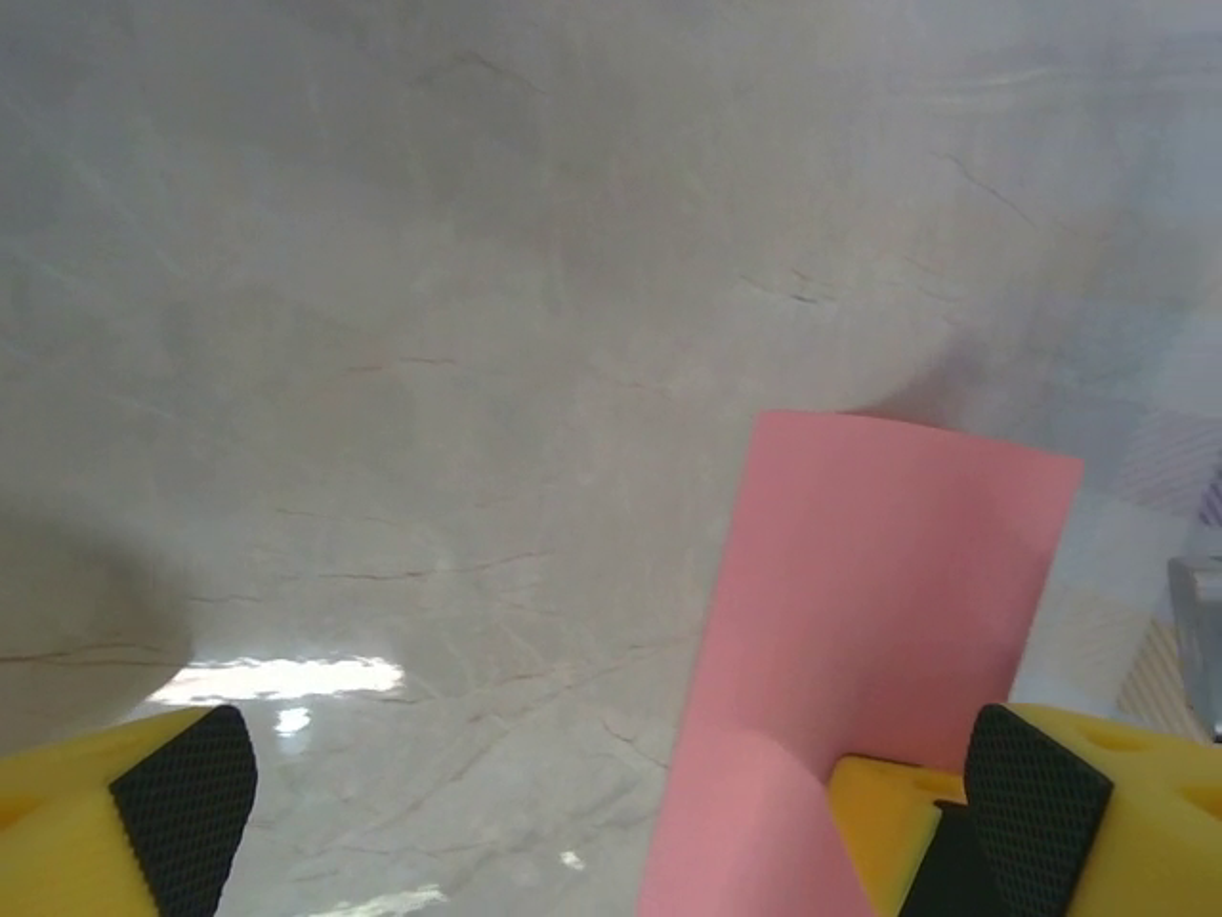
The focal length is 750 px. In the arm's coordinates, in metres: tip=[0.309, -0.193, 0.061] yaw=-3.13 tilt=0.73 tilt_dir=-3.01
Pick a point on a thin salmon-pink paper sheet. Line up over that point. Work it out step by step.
Thin salmon-pink paper sheet: at (888, 545)
Spot straight below the gripper: (425, 602)
Error right in the image ≈ 0.128 m
Error up in the image ≈ -0.029 m (measured in the arm's xy plane; from this camera angle, the point appears above the landing spot)
Image right, in the arm's axes = (cos(yaw), sin(yaw)) = (cos(-3.13), sin(-3.13)) = (-1.000, -0.012)
Image up, in the arm's axes = (-sin(yaw), cos(yaw)) = (0.012, -1.000)
Move = error right × image right + error up × image up = 0.128 × (-1.000, -0.012) + (-0.029) × (0.012, -1.000) = (-0.128, 0.027) m
New position = tip + move = (0.309, -0.193) + (-0.128, 0.027) = (0.181, -0.166) m
Distance to move = √((-0.128)² + 0.027²) = 0.131 m
Lined up before the move (within 0.02 m)? 0.131 ≥ 0.02, so no
